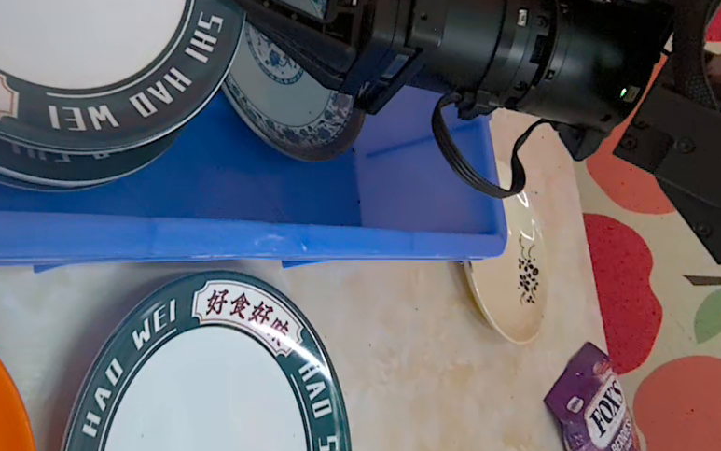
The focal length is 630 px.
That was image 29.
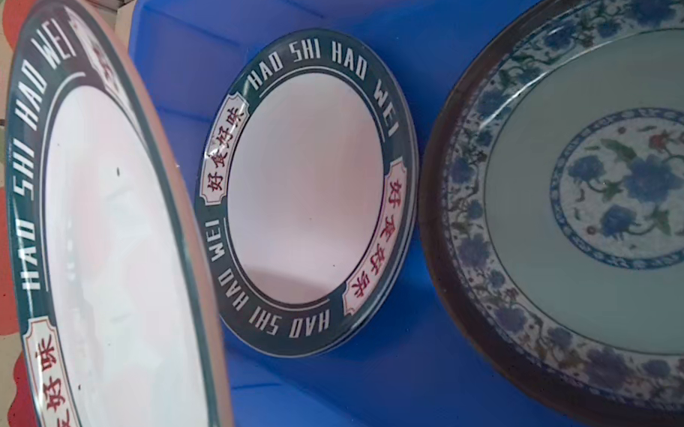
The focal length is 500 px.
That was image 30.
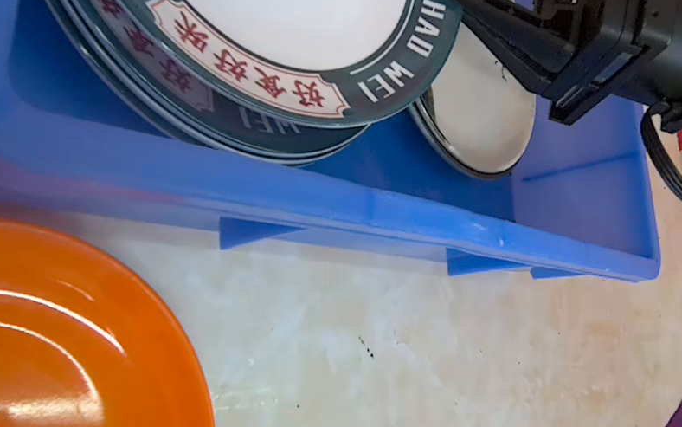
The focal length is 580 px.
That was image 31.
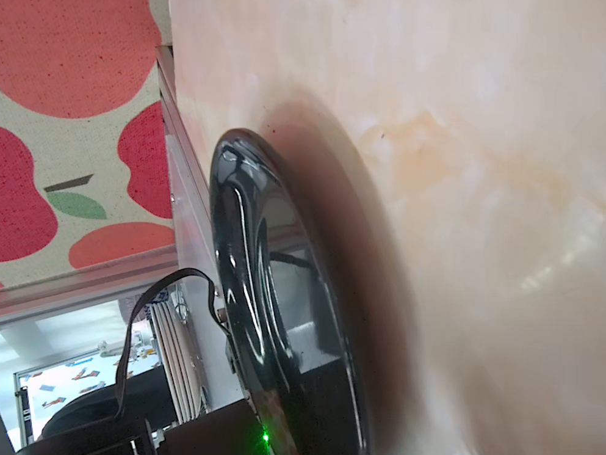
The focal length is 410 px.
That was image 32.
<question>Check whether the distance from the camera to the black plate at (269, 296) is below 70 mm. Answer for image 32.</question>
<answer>No</answer>
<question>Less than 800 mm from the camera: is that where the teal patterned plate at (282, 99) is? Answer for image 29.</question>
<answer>Yes</answer>
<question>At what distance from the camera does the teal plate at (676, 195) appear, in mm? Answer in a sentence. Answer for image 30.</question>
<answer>Along the camera's viewing axis, the teal plate at (676, 195) is 197 mm out.</answer>
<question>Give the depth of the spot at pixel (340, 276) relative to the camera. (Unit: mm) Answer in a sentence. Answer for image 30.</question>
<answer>The spot at pixel (340, 276) is at a depth of 271 mm.</answer>
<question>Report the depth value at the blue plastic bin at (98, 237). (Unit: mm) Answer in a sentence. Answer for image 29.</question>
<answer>Looking through the camera, the blue plastic bin at (98, 237) is about 172 mm away.</answer>
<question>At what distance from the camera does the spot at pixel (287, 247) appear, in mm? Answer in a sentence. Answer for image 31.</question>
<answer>The camera sees the spot at pixel (287, 247) at a depth of 274 mm.</answer>
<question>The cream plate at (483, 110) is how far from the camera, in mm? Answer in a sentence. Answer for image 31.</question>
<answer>The photo places the cream plate at (483, 110) at a depth of 377 mm.</answer>
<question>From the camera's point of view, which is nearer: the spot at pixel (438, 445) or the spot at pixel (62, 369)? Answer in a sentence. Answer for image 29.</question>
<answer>Comparing the spot at pixel (438, 445) with the spot at pixel (62, 369), the nearer to the camera is the spot at pixel (62, 369).</answer>
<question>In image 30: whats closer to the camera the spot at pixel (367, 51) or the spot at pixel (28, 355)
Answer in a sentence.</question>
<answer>Between the spot at pixel (367, 51) and the spot at pixel (28, 355), the one that comes first in depth is the spot at pixel (28, 355).</answer>
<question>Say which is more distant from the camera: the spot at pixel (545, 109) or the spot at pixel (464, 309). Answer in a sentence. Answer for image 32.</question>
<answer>Checking the spot at pixel (545, 109) against the spot at pixel (464, 309), the farther from the camera turns out to be the spot at pixel (464, 309).</answer>
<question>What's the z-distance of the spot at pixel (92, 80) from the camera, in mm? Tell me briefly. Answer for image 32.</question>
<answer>The depth of the spot at pixel (92, 80) is 394 mm.</answer>
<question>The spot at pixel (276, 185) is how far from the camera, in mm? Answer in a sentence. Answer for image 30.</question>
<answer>The distance between the lens and the spot at pixel (276, 185) is 314 mm.</answer>
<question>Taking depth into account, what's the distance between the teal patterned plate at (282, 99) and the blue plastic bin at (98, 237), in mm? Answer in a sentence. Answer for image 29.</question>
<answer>The straight-line distance between the teal patterned plate at (282, 99) and the blue plastic bin at (98, 237) is 222 mm.</answer>
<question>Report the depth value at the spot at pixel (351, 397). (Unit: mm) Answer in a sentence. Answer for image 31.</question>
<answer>The z-distance from the camera to the spot at pixel (351, 397) is 285 mm.</answer>
